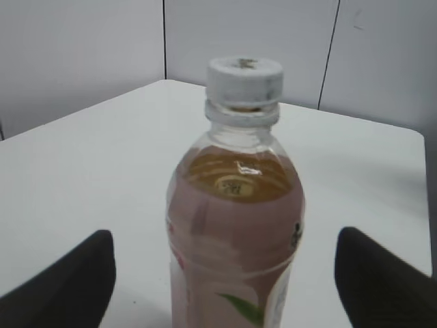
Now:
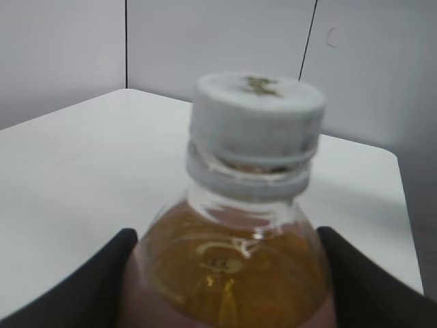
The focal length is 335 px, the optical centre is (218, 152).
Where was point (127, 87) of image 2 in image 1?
[166, 78]
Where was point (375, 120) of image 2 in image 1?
[403, 100]
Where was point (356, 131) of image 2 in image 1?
[384, 112]
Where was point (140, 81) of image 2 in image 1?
[177, 72]
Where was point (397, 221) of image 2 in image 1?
[415, 192]
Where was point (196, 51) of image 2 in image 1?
[229, 41]
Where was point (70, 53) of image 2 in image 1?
[116, 49]
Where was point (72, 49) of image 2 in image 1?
[118, 45]
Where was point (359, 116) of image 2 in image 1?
[387, 97]
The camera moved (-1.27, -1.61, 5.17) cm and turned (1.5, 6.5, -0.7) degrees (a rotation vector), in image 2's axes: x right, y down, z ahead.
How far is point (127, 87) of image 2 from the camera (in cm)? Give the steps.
Match in image 1: (166, 78)
Lens distortion: small
With the camera's turn undone = (166, 78) rotated by (-1.5, -6.5, 0.7) degrees = (127, 85)
Disparity in y = 85 - 87 = -2 px, too small to triangulate
Depth ~ 75.8 cm
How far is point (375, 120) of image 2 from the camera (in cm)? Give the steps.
Match in image 1: (403, 100)
Lens distortion: small
With the camera's turn undone = (403, 100) rotated by (-1.5, -6.5, 0.7) degrees = (356, 113)
Disparity in x = 356 - 375 = -19 px
Pixels from centre = 356 - 218 = 138 px
Depth = (focal length * move right - pixels from centre * move ahead) / disparity = (335 * (-1.27) - 138 * 5.17) / (-19) = (-425.45 - 713.46) / (-19) = -1138.91 / (-19) = 59.9 cm
